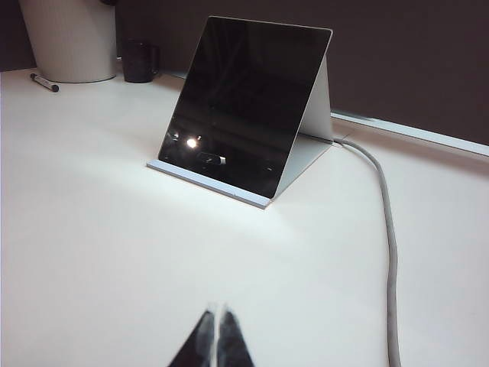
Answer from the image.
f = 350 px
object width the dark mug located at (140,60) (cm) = 8.9
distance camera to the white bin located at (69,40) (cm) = 79.2
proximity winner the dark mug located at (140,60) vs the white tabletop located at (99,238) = white tabletop
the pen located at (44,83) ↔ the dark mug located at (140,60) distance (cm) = 22.6
